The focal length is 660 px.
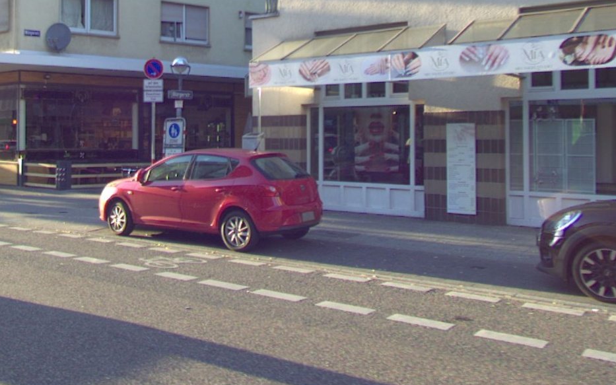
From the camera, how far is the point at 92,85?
830 inches

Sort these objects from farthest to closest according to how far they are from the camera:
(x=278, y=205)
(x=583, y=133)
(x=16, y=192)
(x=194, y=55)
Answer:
1. (x=194, y=55)
2. (x=16, y=192)
3. (x=583, y=133)
4. (x=278, y=205)

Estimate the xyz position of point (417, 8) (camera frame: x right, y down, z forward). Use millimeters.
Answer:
(2049, -3409, 12946)

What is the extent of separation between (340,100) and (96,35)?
10921 millimetres

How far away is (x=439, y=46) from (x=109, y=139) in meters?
17.9

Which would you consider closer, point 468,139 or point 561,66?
point 561,66

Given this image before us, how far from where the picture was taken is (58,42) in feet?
64.9

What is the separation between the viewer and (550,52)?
10.7 meters

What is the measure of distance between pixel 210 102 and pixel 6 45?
808cm

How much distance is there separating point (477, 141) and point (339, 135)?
4541mm

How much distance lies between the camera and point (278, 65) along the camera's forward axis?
13.0 metres

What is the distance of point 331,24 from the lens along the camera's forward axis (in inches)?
546

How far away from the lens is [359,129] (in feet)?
47.3

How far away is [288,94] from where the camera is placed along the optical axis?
14502mm

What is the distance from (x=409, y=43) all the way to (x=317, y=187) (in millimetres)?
4422

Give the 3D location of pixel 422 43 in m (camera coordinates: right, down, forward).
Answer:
(2.13, -2.77, 13.02)

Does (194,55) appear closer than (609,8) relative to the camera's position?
No

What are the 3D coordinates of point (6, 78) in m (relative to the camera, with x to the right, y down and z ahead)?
(-9.59, -3.47, 19.60)

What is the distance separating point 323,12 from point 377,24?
1.21m

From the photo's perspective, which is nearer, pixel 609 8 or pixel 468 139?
pixel 609 8

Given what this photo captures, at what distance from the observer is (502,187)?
12.5m

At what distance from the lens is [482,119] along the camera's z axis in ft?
41.0

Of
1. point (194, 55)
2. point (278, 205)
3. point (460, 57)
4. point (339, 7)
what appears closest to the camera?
point (278, 205)
